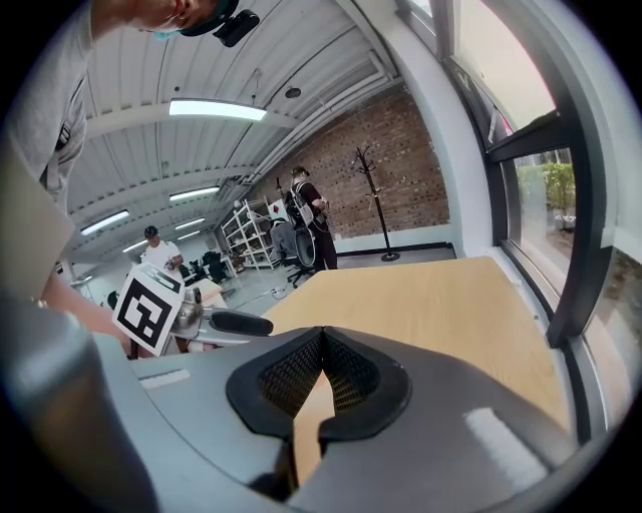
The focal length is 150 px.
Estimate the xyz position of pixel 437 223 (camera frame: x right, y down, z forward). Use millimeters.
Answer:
(1736, -424, 1944)

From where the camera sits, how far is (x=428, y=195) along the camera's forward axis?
6.153 ft

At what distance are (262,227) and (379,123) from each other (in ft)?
12.958

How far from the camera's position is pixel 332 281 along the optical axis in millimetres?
519

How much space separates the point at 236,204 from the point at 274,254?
1900 millimetres

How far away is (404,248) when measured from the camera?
2387mm

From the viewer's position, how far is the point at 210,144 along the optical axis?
205.8 centimetres

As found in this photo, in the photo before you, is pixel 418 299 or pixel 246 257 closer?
pixel 418 299

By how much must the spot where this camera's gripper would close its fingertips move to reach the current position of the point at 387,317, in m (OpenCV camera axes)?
(0.135, 0.075, 0.164)

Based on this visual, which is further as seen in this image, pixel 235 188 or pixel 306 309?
pixel 235 188

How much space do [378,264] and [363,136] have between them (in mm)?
2065

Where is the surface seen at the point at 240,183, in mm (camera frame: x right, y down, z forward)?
(-2339, -1953, 3824)

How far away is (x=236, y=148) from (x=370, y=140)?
8.667ft

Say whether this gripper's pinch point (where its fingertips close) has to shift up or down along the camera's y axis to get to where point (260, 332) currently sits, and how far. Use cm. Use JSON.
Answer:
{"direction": "down", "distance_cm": 7.7}

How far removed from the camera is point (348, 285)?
45.2cm

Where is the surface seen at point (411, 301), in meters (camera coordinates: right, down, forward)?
(0.187, 0.103, 0.283)

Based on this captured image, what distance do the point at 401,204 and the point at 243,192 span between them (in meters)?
4.736

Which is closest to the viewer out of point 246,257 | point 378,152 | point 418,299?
point 418,299

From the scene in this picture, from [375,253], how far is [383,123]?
2176 millimetres

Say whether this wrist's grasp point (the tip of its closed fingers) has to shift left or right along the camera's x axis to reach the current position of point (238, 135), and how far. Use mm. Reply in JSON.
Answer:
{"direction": "left", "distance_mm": 1555}

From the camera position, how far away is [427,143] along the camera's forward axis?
1.585 m

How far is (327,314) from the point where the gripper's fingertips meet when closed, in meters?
0.265

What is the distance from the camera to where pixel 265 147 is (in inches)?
119.02

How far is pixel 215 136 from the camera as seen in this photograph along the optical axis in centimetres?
192.8

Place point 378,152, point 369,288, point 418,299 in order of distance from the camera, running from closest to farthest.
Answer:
point 418,299, point 369,288, point 378,152

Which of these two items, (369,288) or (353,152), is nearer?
(369,288)

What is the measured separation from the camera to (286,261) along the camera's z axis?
8.308 ft
